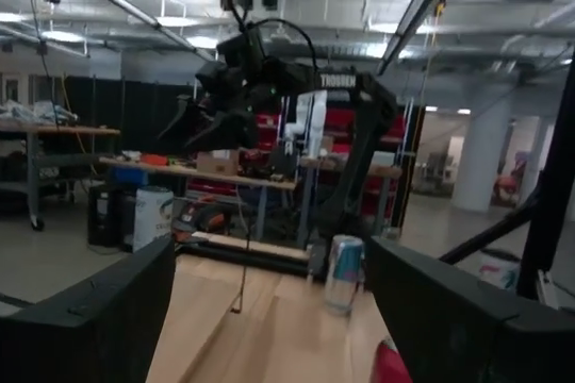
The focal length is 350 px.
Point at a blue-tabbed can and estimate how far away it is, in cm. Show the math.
Position in the image: (345, 272)
Edges: (338, 313), (350, 236)
Size in the image = √((350 - 338)² + (313 - 236)²) = 78 px
Physical size ≈ 14.3 cm
Depth = focal length × physical size / size in the image = 350 × 14.3 / 78 = 64.2 cm
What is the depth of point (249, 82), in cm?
56.1
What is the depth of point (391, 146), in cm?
338.4
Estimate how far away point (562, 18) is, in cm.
348.7
